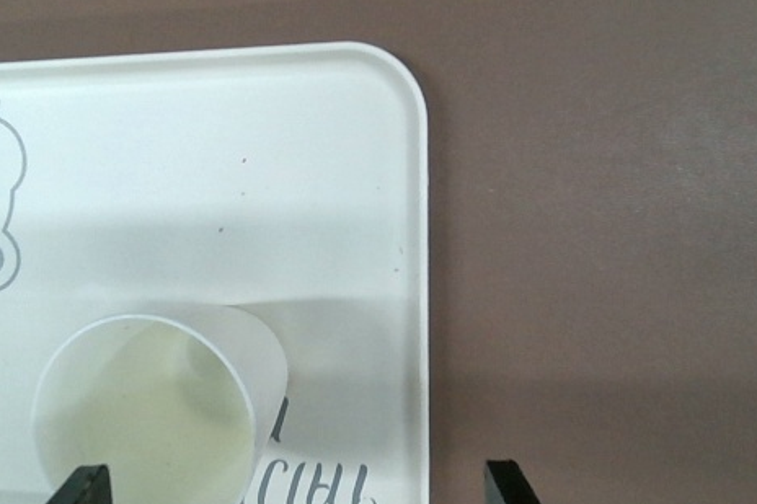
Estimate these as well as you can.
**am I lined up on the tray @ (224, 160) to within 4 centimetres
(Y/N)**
N

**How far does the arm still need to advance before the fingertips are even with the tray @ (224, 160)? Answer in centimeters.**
12.2 centimetres

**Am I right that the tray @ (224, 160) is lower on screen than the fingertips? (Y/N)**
N

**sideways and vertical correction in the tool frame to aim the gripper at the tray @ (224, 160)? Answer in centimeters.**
left by 3.8 centimetres, up by 8.3 centimetres

